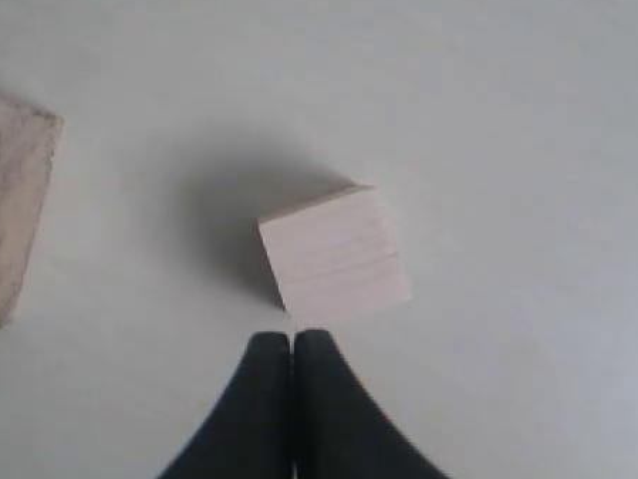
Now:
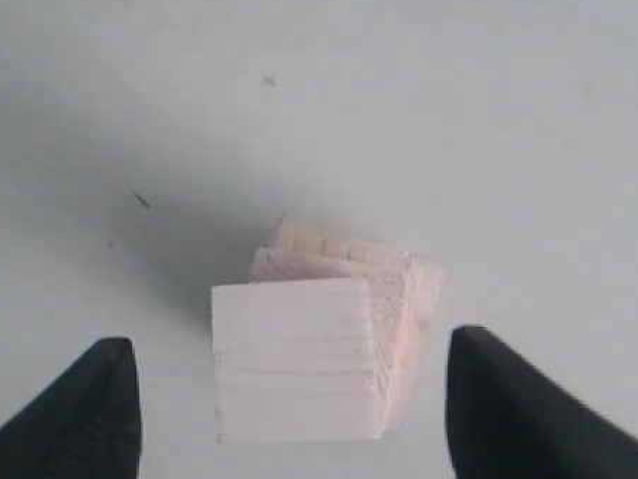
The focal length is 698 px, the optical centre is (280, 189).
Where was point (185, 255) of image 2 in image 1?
out of view
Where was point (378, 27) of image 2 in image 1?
out of view
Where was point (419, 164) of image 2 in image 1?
out of view
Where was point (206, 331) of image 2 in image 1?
out of view
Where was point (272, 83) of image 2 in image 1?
out of view
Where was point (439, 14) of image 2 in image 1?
out of view
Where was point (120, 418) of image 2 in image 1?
on the gripper
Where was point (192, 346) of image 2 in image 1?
out of view
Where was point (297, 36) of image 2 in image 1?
out of view
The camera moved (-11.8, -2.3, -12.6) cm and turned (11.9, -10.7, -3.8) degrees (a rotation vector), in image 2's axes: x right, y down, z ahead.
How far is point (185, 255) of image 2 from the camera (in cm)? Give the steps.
Match in image 1: out of view, so can't triangulate
Estimated depth ≈ 41.7 cm
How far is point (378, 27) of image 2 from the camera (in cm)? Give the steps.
Match in image 1: out of view, so can't triangulate
Estimated depth ≈ 42.2 cm
